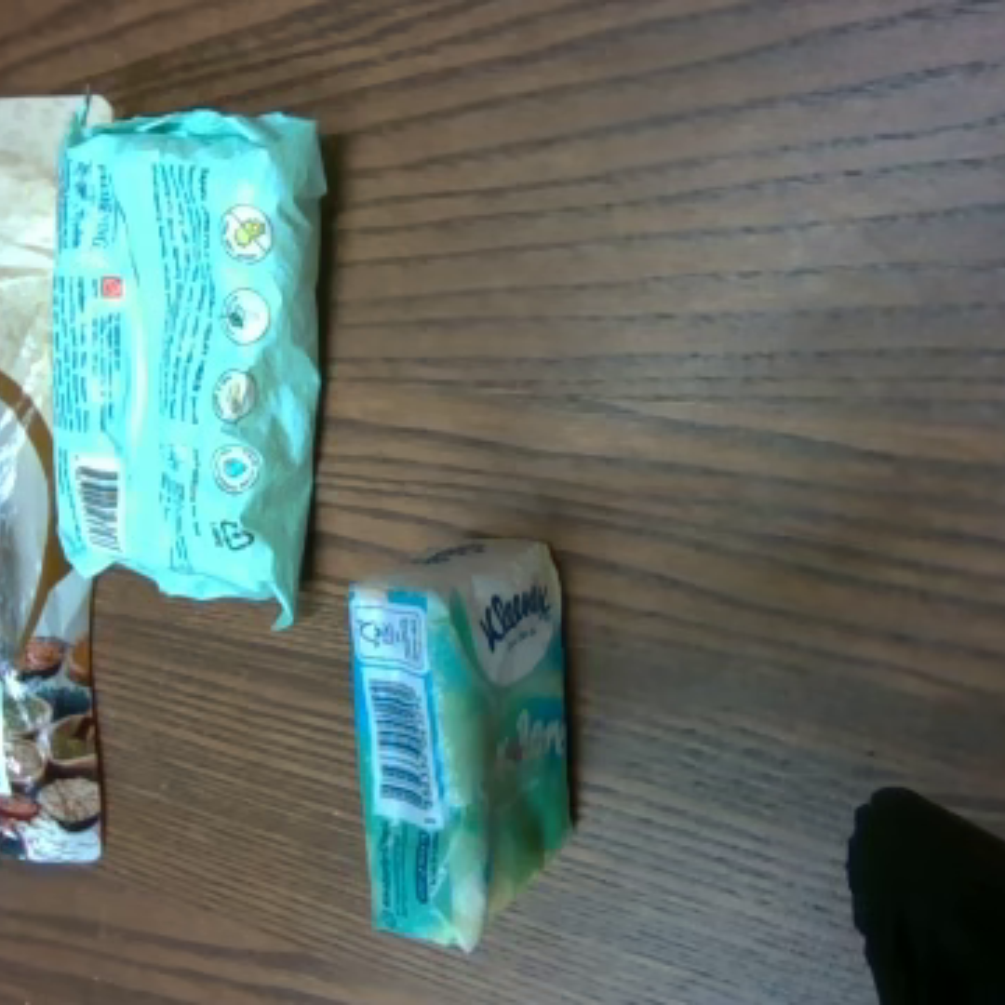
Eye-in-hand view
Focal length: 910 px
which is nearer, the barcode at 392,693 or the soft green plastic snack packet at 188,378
the barcode

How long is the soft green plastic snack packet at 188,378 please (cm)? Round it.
12 centimeters

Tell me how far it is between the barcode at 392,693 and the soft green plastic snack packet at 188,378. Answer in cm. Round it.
9 centimeters

